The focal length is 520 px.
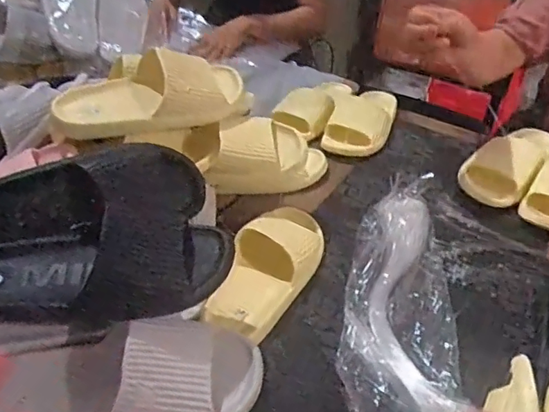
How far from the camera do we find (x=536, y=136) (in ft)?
3.041

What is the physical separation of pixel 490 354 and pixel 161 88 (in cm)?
51.7

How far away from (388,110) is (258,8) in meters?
0.733

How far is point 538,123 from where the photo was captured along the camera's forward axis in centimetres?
105.1

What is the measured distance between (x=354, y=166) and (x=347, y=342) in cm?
37.4

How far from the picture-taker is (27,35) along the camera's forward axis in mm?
1002

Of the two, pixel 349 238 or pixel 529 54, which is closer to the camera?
pixel 349 238

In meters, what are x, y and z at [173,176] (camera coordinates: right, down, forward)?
(-0.131, -0.038, 0.678)

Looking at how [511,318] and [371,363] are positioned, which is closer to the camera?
[371,363]

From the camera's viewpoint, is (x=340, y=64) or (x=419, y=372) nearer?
(x=419, y=372)

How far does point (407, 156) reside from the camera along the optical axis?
91.4 cm

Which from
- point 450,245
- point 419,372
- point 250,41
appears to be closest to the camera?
point 419,372

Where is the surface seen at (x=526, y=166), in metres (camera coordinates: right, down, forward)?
(0.402, -0.064, 0.834)

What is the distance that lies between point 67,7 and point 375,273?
745mm

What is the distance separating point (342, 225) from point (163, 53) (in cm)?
34.9

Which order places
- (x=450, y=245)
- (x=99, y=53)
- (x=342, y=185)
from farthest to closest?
(x=99, y=53) > (x=342, y=185) > (x=450, y=245)

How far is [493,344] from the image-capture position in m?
0.635

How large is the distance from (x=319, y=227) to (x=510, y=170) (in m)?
0.331

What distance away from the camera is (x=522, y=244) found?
0.749 meters

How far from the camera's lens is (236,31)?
131.5cm

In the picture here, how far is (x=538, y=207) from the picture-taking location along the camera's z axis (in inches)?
31.50

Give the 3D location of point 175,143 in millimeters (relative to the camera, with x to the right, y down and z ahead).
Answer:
(-129, -80, 678)

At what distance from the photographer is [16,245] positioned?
21.08 inches
